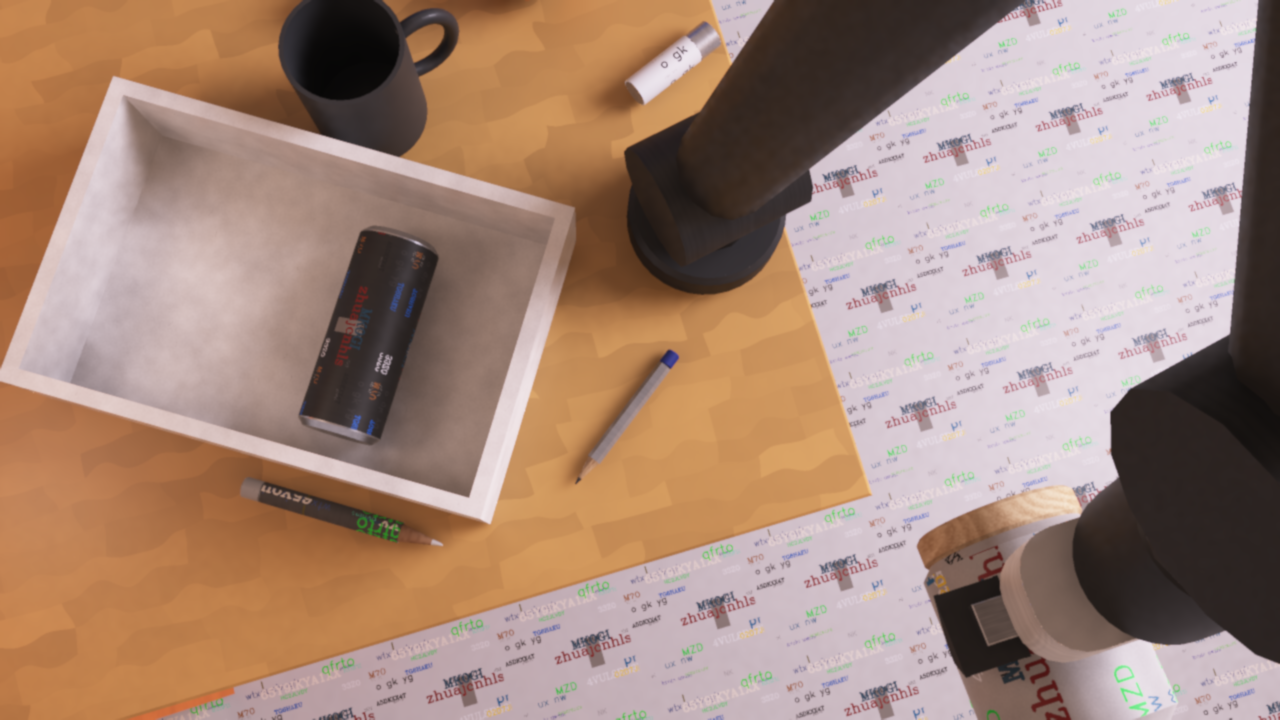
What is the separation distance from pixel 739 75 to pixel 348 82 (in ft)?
1.354

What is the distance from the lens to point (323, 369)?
77.0 centimetres

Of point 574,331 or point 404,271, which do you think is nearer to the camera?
point 404,271

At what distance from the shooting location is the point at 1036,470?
174.9 cm

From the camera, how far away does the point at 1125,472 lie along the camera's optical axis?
344mm

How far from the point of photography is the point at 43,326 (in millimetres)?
753

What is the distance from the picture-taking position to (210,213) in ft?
2.732

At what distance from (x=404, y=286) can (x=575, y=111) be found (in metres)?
0.181

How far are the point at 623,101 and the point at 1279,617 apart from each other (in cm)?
63.2

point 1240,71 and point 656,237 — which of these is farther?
point 1240,71

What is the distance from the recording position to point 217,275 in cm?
82.6

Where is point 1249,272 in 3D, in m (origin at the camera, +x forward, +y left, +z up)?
(0.269, -0.133, 0.019)

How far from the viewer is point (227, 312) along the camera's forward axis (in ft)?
2.695

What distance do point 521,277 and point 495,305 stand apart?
2.6cm

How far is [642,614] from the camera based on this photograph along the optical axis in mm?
1692

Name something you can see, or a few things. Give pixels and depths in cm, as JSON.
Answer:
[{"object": "marker", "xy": [332, 512], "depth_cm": 79.1}, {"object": "mug", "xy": [359, 63], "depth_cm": 85.4}]

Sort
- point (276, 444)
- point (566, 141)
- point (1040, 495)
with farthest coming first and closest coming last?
point (566, 141)
point (276, 444)
point (1040, 495)

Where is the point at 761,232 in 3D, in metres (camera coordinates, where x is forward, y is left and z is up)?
(0.813, -0.080, 0.084)
